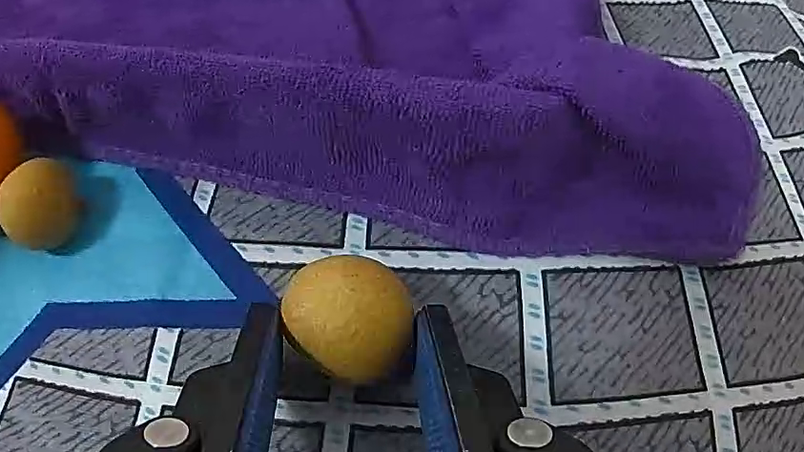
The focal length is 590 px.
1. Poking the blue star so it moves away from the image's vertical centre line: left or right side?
right
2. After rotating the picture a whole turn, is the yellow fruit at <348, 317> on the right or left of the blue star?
right
